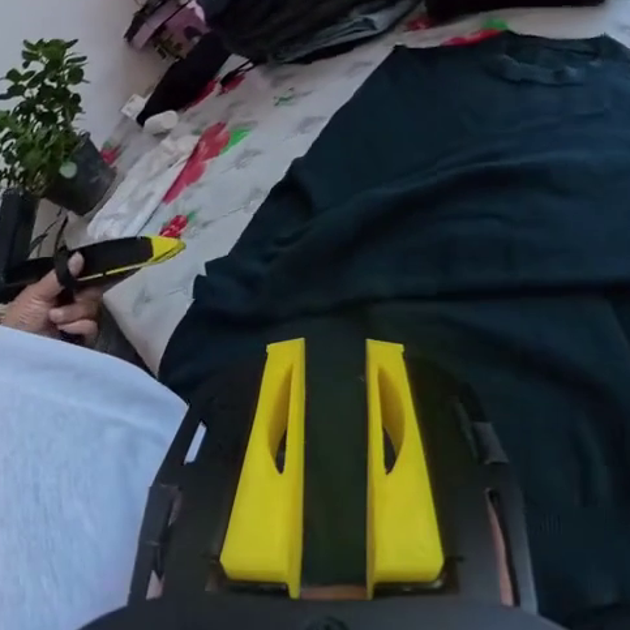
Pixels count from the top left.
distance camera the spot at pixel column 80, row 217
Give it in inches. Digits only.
42.4
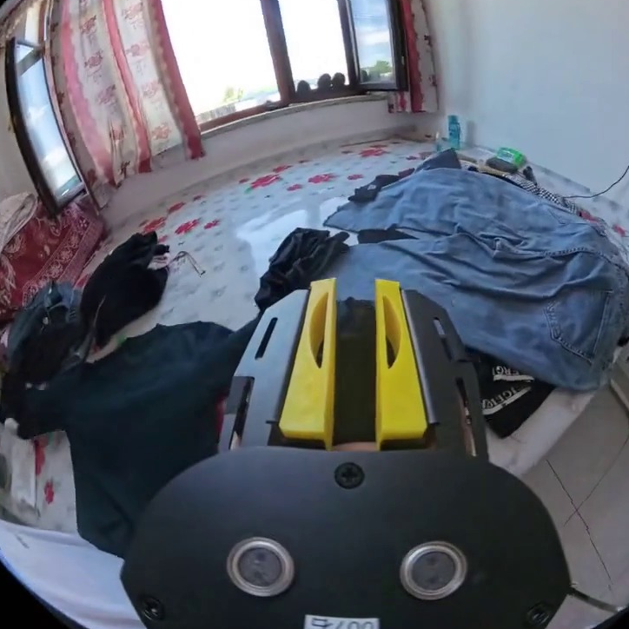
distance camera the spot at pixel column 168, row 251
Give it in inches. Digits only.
39.8
